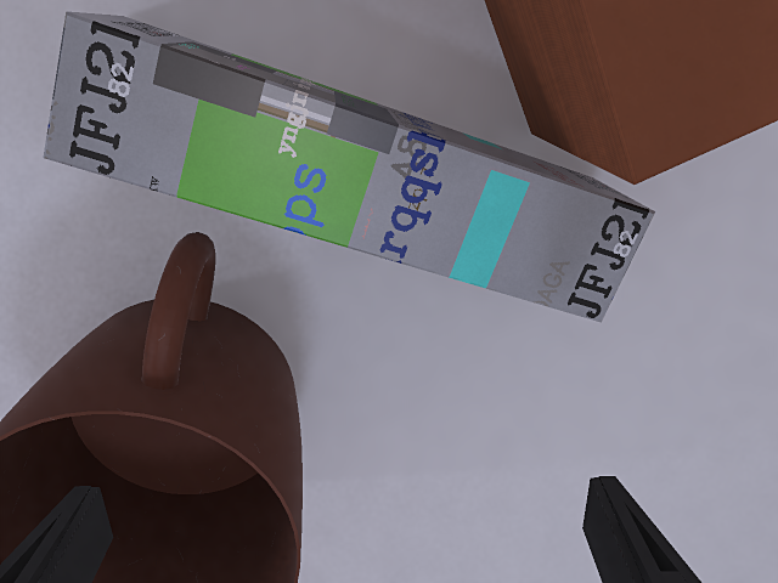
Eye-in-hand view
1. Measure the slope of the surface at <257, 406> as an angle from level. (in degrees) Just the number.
88
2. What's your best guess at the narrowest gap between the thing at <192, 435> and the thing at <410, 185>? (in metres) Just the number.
0.011
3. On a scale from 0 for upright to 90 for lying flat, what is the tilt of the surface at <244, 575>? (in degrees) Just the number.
2
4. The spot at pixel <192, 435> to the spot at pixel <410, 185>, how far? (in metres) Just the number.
0.148
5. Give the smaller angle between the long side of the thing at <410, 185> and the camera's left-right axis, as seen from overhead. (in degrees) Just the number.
19
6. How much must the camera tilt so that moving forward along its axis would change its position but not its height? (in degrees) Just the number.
68
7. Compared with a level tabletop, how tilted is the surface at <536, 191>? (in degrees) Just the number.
0
